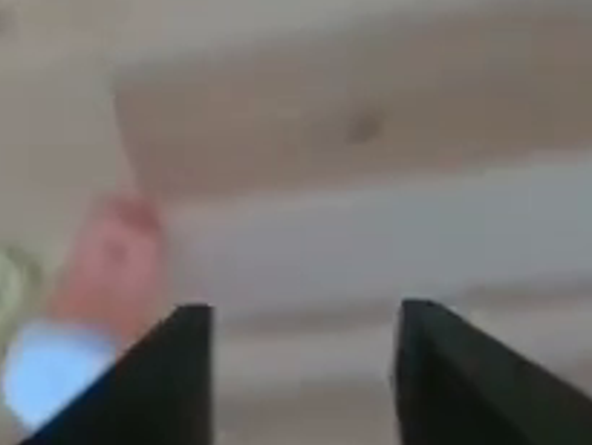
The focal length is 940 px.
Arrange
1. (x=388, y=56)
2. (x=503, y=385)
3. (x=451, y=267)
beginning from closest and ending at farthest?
1. (x=503, y=385)
2. (x=388, y=56)
3. (x=451, y=267)

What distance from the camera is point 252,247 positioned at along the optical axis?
0.245 metres

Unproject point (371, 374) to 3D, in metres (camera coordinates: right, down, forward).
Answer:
(0.020, 0.042, 0.264)

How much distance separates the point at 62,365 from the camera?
0.191m

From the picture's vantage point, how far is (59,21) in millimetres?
214

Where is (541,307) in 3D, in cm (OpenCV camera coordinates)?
(6.3, 2.2, 25.0)

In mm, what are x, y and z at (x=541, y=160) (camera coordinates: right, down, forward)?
(58, -15, 229)

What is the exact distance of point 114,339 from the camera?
0.199 m

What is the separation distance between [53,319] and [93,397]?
125mm

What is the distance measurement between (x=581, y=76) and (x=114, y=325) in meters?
0.120

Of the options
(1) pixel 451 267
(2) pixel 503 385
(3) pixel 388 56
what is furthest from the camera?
(1) pixel 451 267

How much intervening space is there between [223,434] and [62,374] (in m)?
0.095

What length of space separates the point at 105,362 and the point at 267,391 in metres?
0.086

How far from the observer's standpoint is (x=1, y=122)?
0.749 feet

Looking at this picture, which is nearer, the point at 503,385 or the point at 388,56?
the point at 503,385

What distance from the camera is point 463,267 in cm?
24.5

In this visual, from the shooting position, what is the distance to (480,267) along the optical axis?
0.245m

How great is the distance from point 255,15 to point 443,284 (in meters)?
0.087

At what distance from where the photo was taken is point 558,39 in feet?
0.699

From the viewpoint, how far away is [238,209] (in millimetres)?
239

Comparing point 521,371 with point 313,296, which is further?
point 313,296

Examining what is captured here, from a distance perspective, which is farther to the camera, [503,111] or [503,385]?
[503,111]

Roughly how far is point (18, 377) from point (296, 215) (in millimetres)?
81
